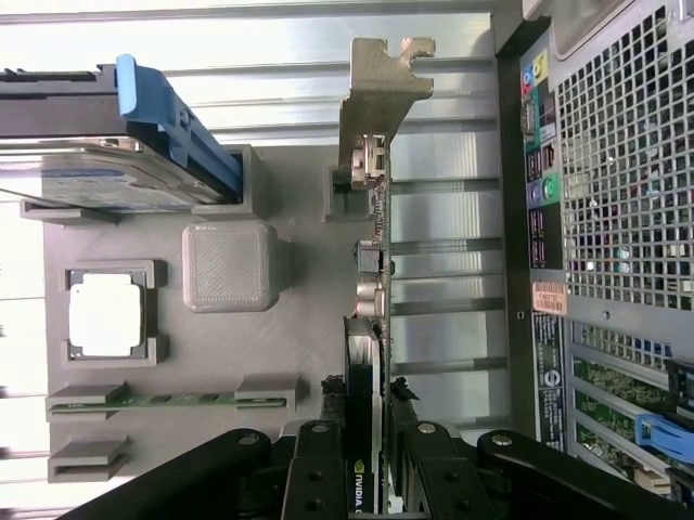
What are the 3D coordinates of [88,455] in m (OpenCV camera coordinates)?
(-0.152, 0.113, 0.249)

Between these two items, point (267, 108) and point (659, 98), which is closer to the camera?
point (659, 98)

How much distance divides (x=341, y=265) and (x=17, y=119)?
18.5cm

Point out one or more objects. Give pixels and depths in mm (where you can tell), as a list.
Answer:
- gpu (370, 325): 148 mm
- silver bracket (381, 98)

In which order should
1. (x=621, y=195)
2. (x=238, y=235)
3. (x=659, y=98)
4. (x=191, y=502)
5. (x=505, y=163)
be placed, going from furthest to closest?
(x=505, y=163)
(x=621, y=195)
(x=659, y=98)
(x=238, y=235)
(x=191, y=502)

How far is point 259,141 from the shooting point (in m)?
0.280

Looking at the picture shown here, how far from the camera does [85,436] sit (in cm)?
26.8

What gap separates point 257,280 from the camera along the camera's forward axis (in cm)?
13.3

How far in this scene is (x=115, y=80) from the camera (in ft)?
0.401

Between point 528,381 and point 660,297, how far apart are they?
124mm

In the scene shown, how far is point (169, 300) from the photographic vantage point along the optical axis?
0.889ft

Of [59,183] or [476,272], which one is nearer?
[59,183]

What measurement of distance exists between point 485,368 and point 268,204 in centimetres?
17.9

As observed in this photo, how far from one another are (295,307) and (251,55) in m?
0.168

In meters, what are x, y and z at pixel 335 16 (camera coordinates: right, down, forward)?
(-0.007, -0.164, 0.280)

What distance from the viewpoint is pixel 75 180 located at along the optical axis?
16.8 centimetres

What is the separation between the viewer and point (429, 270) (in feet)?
0.929

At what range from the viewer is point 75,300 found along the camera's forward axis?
25.4cm
